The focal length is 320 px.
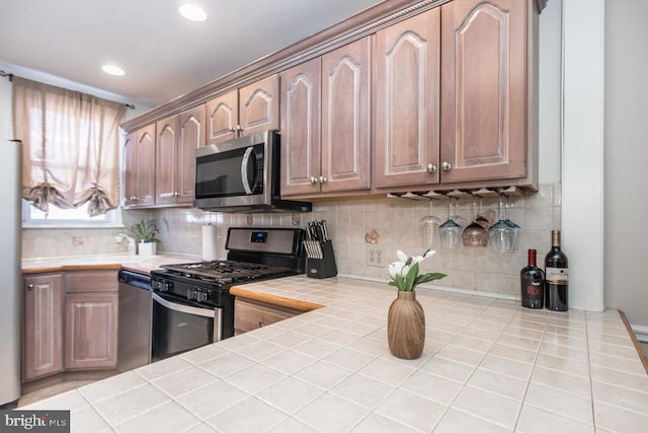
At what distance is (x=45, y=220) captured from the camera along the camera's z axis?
2.81 m

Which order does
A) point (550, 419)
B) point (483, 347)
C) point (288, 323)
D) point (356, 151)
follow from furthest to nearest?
point (356, 151), point (288, 323), point (483, 347), point (550, 419)

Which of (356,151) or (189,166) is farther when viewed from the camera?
(189,166)

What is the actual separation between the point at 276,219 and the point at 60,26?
1.85 m

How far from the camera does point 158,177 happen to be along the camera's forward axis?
287 centimetres

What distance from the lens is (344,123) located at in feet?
5.54

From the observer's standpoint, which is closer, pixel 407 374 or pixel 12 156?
pixel 407 374

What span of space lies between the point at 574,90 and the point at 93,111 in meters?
3.67

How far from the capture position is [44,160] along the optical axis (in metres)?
2.73

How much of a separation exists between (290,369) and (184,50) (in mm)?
2368

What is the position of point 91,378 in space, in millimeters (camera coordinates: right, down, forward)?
(-1870, 1304, 2580)

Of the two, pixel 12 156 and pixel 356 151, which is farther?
pixel 12 156

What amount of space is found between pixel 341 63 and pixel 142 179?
2.29 metres

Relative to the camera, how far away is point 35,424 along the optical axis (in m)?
0.55

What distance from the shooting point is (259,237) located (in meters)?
2.43

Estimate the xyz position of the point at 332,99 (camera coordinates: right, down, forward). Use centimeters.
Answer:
(5, -63, 174)

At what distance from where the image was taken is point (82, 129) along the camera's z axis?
9.76ft

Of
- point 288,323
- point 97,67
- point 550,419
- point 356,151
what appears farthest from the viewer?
point 97,67

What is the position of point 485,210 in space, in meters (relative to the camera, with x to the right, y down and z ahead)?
(0.79, -0.03, 1.56)

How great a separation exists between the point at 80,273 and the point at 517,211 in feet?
9.81

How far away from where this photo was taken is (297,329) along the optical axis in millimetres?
1061

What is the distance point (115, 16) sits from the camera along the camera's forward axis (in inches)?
75.7

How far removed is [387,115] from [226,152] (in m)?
1.18
